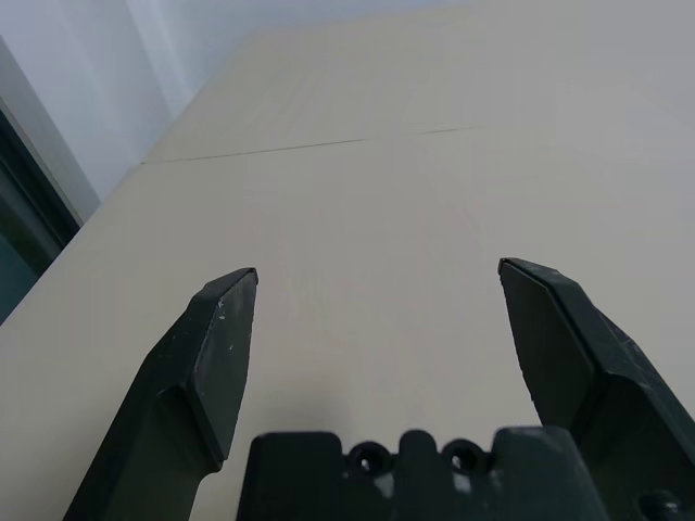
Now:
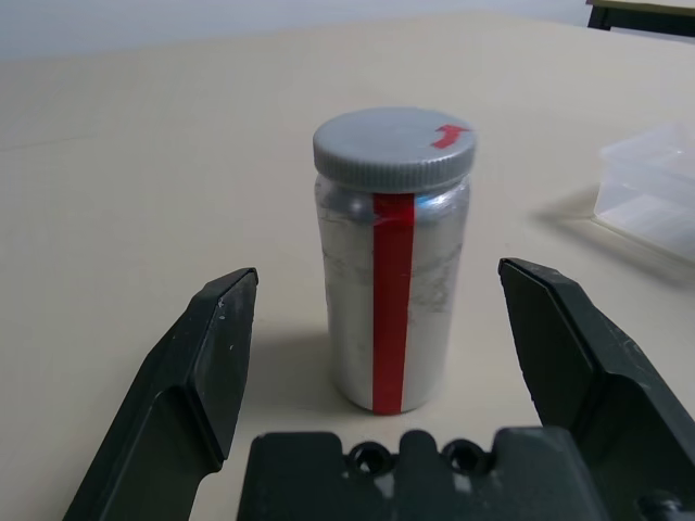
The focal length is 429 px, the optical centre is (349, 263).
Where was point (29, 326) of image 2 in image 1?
hidden
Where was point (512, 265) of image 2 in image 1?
on the gripper
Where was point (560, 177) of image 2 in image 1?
out of view
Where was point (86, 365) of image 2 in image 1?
out of view
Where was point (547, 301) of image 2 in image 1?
on the gripper
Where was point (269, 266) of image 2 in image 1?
hidden
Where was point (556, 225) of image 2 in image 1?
out of view
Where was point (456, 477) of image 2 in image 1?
on the gripper
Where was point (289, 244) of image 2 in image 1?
hidden
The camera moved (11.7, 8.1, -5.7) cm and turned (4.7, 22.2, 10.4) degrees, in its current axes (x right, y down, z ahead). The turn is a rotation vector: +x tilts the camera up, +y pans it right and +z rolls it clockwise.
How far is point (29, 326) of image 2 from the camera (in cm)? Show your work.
Match in image 1: hidden, so can't triangulate
Estimated depth ≈ 24.5 cm
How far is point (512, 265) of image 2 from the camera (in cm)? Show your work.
Match in image 1: it moves with the camera, so can't triangulate
Estimated depth ≈ 12.0 cm
